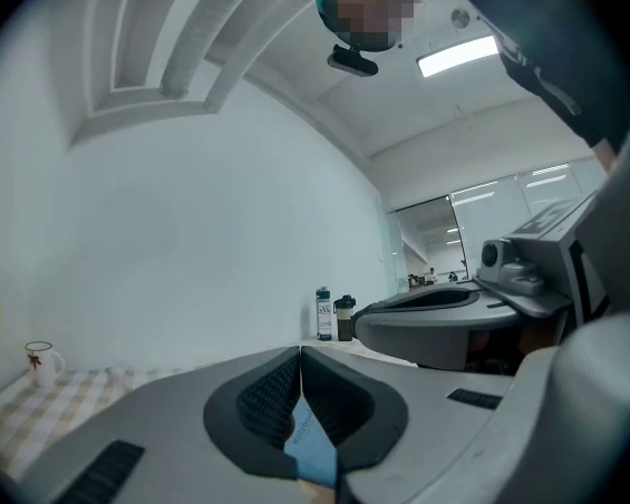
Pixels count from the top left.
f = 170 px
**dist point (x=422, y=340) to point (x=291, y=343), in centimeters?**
~73.4 centimeters

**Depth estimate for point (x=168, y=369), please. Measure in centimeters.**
About 32.7 centimeters.

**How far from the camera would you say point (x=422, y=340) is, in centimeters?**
Maybe 8.6 centimeters.

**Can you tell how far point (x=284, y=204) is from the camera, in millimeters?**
Roughly 872 millimeters from the viewpoint.

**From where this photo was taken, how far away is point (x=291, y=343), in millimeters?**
Roughly 698 millimeters from the viewpoint.

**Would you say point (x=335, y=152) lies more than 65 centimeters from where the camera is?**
Yes.

